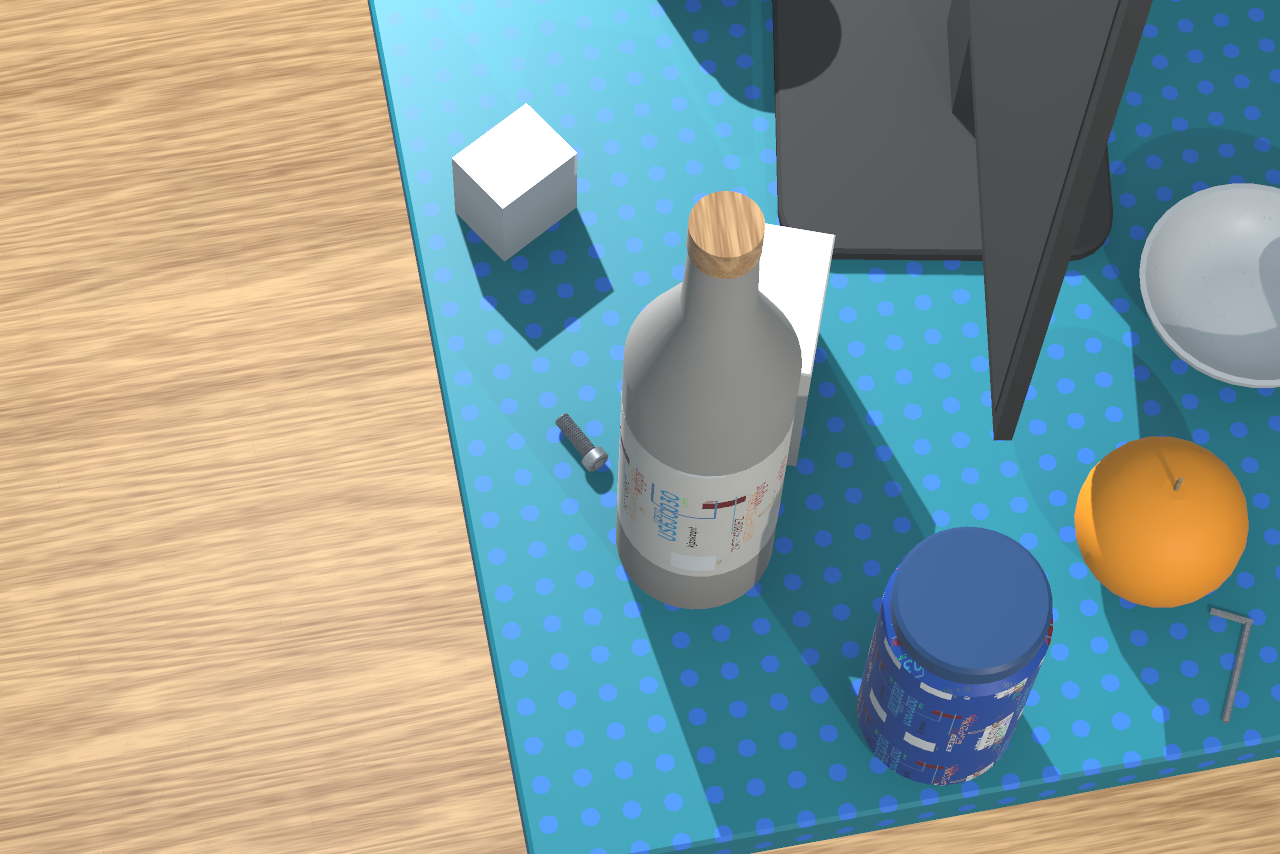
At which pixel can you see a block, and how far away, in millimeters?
(515, 182), 1436 millimeters

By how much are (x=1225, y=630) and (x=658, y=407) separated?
0.34m

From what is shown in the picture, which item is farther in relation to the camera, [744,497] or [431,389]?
[431,389]

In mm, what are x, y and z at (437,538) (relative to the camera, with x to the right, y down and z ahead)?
(-159, 88, 2311)

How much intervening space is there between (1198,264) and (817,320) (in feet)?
0.78

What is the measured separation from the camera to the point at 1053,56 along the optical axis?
113.0cm

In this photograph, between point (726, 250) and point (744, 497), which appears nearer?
point (726, 250)

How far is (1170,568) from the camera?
4.421 feet

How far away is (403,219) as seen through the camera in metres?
2.44

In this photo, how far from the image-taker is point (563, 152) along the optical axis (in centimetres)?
144.5

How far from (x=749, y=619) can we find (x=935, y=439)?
134 mm

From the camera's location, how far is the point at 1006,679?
1252 mm

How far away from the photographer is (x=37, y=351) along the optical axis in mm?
2374

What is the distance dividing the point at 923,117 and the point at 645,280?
170 millimetres

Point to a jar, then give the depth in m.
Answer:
(954,655), 1.238 m

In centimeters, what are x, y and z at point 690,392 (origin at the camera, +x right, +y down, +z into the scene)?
(2.1, -1.4, 121.5)

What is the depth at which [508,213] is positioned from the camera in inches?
56.62

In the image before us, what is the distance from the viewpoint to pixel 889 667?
4.182 feet
